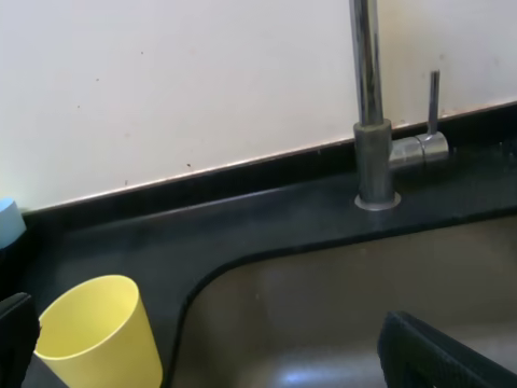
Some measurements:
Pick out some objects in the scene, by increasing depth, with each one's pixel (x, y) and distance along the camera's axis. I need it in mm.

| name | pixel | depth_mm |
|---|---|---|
| yellow cup | [98, 333] | 278 |
| metal faucet | [377, 155] | 378 |

